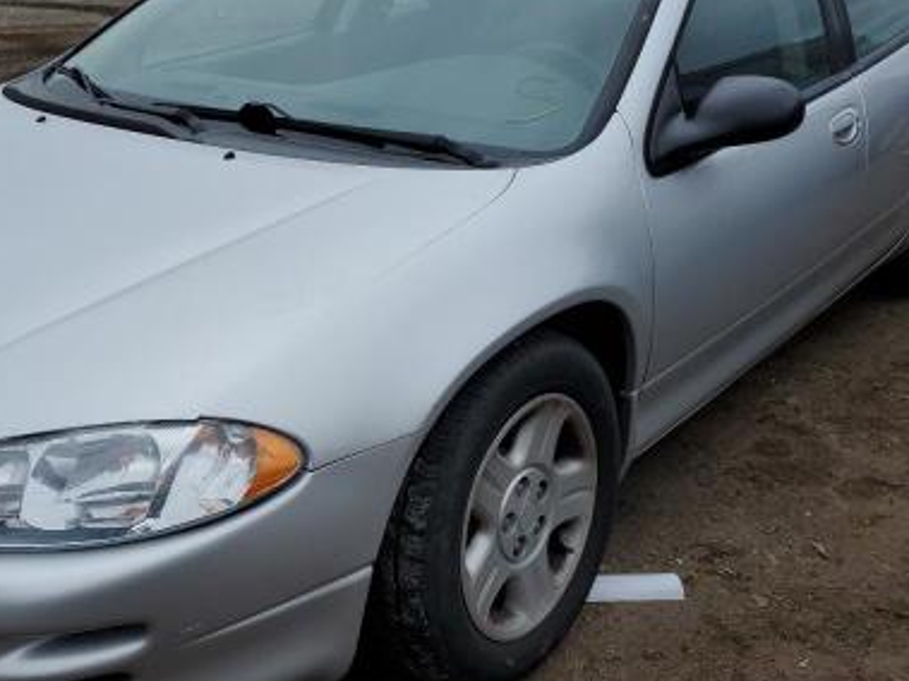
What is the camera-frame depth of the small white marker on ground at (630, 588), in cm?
302.5
